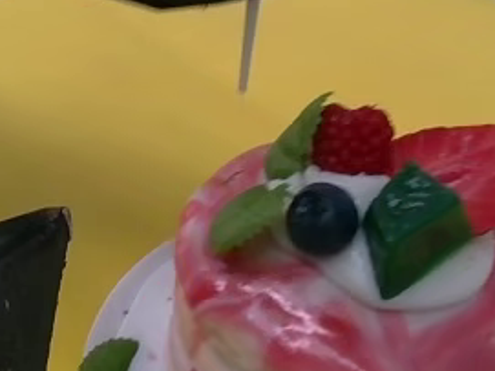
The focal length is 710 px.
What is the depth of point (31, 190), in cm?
24.3
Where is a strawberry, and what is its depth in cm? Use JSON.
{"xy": [353, 136], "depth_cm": 15.1}
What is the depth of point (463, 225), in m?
0.140
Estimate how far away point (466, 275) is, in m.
0.140
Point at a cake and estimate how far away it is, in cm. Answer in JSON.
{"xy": [357, 340], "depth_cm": 13.5}
